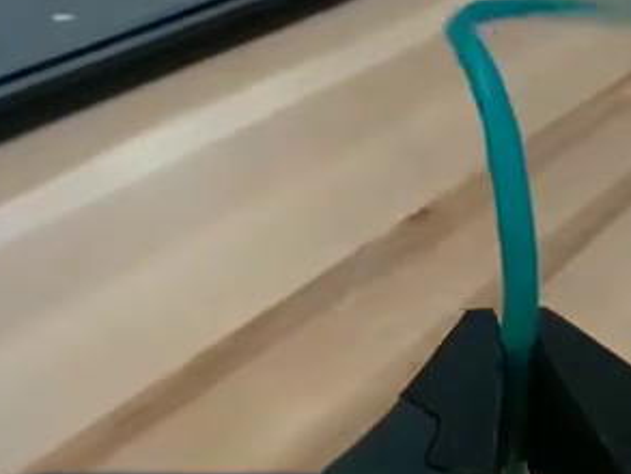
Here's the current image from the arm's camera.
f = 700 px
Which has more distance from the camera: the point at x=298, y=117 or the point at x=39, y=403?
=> The point at x=298, y=117.
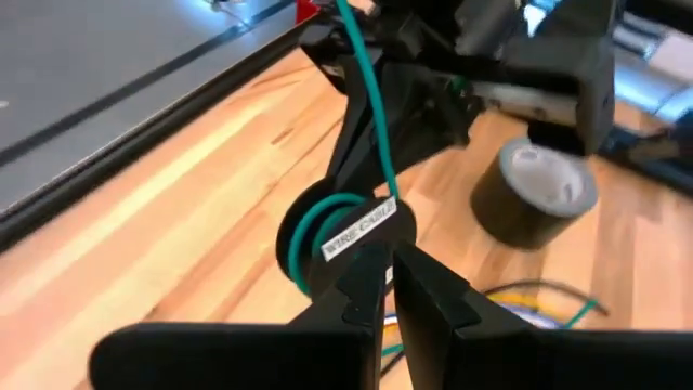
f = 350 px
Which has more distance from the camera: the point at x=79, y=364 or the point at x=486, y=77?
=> The point at x=79, y=364.
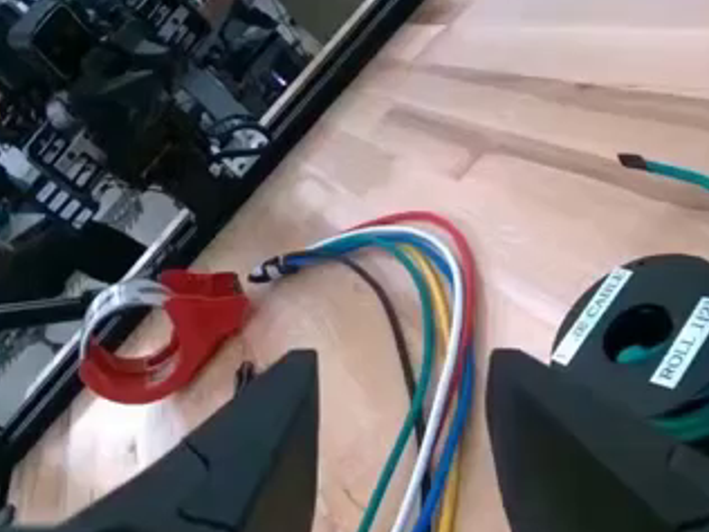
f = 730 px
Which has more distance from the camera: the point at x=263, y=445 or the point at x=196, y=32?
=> The point at x=196, y=32.
